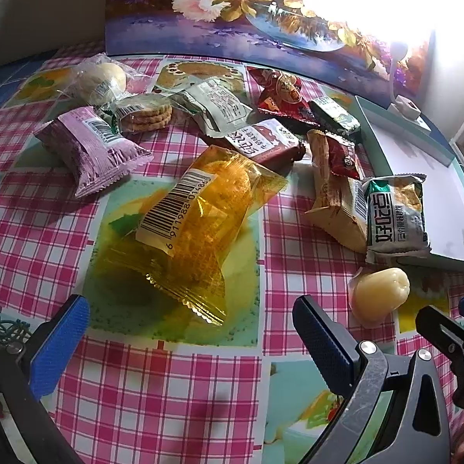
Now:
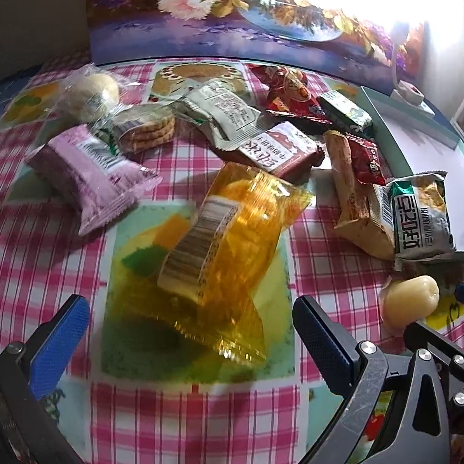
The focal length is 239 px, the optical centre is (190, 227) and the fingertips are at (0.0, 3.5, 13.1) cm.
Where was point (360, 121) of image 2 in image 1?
[347, 125]
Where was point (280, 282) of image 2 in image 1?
[251, 258]
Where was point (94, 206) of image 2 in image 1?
[91, 173]
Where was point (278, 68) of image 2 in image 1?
[273, 71]
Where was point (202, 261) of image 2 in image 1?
[174, 217]
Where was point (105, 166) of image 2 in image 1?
[105, 140]
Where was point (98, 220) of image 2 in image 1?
[94, 187]
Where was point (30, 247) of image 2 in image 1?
[29, 208]
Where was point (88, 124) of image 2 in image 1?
[95, 107]
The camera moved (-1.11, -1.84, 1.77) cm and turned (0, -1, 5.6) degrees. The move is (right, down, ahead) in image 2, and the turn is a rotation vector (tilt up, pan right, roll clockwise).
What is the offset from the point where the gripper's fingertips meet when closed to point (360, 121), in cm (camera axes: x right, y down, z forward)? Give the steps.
Match in image 1: (347, 125)
Lens distortion: too large to triangulate
Depth by eye ≈ 18.2 cm
Right of the camera ≈ 17.6 cm
Down from the camera ≈ -11.1 cm
Offset = (right, down, depth) - fingertips = (17.6, -11.1, 18.2) - (0.0, 3.5, 13.1) = (17.6, -14.6, 5.1) cm
Between the fingers? no
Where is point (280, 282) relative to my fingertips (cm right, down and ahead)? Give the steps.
Match in image 1: (251, 258)
Lens distortion: too large to triangulate
Depth by eye ≈ 13.8 cm
Right of the camera ≈ 5.6 cm
Down from the camera ≈ 3.4 cm
Offset = (right, down, depth) - fingertips = (5.6, 3.4, 13.8) - (0.0, 3.5, 13.1) = (5.6, -0.1, 0.7) cm
Between the fingers? no
